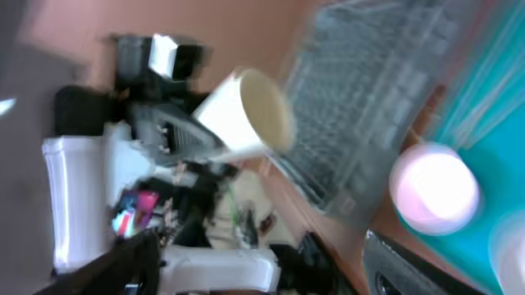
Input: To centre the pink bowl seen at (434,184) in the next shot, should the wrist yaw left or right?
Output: Right
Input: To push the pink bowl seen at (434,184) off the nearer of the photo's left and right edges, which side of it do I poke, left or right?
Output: Left
